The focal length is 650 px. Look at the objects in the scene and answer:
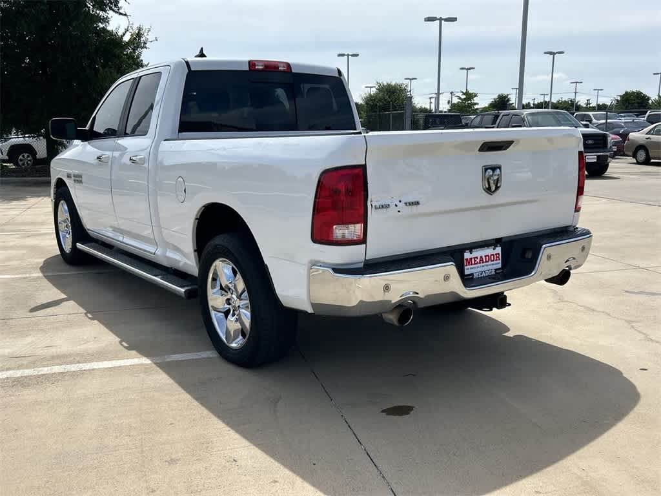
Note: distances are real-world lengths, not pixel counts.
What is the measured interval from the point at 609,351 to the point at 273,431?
250 centimetres

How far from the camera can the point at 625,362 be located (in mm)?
4266

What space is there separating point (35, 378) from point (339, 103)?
333 cm

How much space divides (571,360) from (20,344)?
3867mm

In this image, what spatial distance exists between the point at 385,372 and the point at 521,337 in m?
1.24

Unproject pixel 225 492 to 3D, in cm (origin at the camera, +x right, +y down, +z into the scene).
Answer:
(-46, 107, 283)

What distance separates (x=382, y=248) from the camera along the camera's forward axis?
3.43 meters

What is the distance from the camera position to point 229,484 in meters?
2.89

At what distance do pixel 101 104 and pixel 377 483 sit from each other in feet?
16.3

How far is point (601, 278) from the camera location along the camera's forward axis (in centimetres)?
646

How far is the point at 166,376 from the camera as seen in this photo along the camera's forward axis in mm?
4117

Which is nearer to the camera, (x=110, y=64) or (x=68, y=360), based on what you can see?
(x=68, y=360)

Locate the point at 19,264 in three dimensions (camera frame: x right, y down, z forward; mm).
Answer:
(-3531, 187, 7355)

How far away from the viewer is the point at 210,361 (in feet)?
14.3

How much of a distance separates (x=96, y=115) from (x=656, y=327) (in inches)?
213

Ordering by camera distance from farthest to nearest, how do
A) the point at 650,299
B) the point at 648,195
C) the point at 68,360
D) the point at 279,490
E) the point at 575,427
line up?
1. the point at 648,195
2. the point at 650,299
3. the point at 68,360
4. the point at 575,427
5. the point at 279,490

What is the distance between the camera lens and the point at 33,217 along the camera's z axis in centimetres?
1125

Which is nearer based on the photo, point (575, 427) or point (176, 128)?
point (575, 427)

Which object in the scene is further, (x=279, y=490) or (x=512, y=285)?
(x=512, y=285)

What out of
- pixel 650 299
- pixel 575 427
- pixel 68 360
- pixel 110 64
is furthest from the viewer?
pixel 110 64

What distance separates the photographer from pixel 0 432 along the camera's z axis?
3.38 meters

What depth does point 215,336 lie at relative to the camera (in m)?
4.38

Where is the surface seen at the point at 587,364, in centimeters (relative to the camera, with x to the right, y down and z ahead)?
(168, 76, 425)
